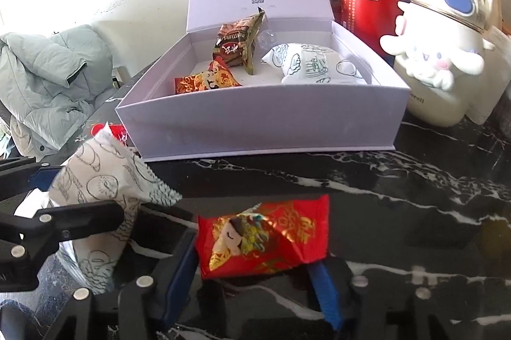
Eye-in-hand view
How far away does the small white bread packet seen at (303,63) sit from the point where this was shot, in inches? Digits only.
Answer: 7.0
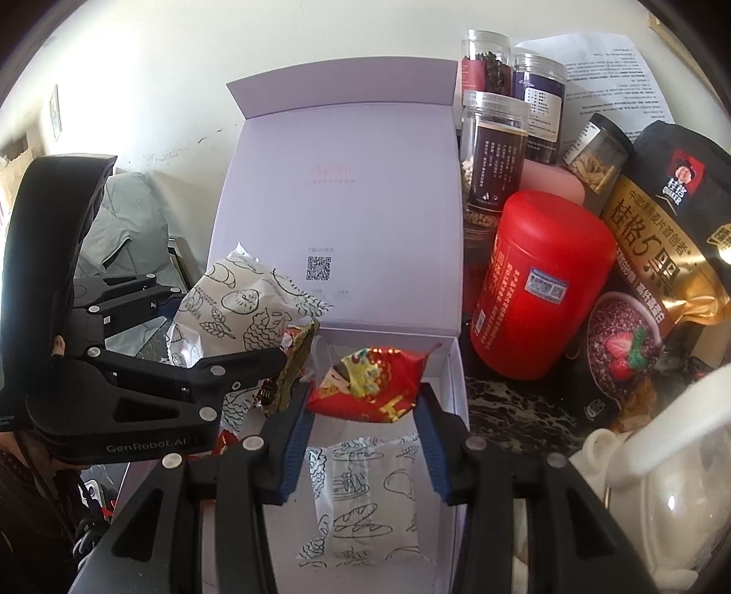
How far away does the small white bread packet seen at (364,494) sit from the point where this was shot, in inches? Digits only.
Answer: 5.2
